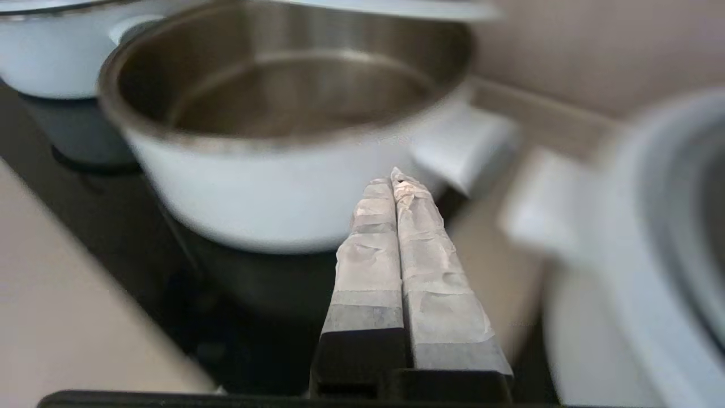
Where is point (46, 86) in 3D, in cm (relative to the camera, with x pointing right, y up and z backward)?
(-40.8, 15.2, -46.2)

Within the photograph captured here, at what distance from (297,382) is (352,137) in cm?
15.9

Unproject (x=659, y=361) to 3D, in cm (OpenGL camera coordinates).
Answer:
(9.9, -5.2, -12.0)

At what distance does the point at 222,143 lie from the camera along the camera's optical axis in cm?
22.2

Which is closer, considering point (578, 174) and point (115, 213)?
point (578, 174)

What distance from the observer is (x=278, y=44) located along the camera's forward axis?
462mm

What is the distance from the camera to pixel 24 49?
0.426 m

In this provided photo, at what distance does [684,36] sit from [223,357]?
0.446 metres

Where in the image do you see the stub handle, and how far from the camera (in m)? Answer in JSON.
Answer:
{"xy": [459, 147], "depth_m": 0.250}

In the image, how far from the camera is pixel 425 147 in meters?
0.259

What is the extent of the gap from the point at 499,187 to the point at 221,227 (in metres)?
0.254

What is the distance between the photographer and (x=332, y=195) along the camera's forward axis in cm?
26.1

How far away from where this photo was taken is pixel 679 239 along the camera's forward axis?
153mm

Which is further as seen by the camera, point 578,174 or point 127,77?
point 127,77

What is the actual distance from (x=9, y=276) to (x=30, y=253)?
0.024 meters

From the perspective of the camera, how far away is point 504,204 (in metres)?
0.332

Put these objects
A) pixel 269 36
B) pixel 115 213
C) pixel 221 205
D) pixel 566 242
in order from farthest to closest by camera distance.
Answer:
pixel 269 36, pixel 115 213, pixel 221 205, pixel 566 242

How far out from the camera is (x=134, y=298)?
286mm
